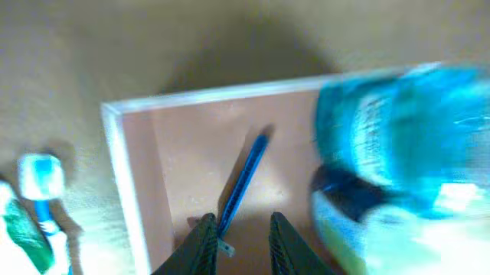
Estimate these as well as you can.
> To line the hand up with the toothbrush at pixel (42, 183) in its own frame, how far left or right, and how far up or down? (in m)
0.17m left, then 0.05m down.
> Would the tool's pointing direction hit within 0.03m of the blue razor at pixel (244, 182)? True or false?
False.
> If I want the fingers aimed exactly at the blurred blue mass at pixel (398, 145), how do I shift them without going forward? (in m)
0.08m right, then 0.01m up.
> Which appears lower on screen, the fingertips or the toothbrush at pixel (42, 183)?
The fingertips.
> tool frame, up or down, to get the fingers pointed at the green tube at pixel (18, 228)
Down.
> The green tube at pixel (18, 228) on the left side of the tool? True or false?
True.
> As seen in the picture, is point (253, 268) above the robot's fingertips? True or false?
False.
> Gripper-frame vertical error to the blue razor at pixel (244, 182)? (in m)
0.07m down.
